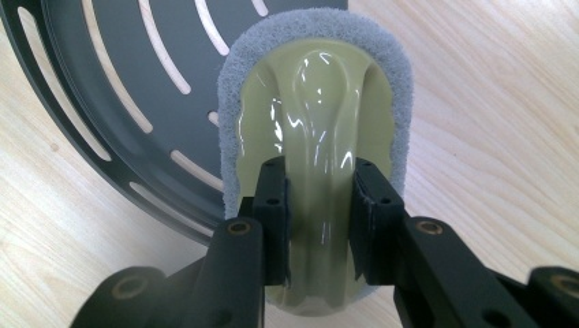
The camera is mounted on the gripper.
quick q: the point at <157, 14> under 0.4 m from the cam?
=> Yes.
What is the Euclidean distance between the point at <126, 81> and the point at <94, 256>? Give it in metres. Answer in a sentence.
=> Taking depth into account, the point at <126, 81> and the point at <94, 256> are 0.134 m apart.
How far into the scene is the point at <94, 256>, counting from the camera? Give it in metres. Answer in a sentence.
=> The scene depth at the point at <94, 256> is 0.224 m.
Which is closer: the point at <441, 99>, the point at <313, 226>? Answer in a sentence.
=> Of the point at <441, 99> and the point at <313, 226>, the shallower in depth is the point at <313, 226>.
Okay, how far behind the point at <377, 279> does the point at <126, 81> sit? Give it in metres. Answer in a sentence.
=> Measured from the camera, the point at <126, 81> sits behind the point at <377, 279> by 0.137 m.
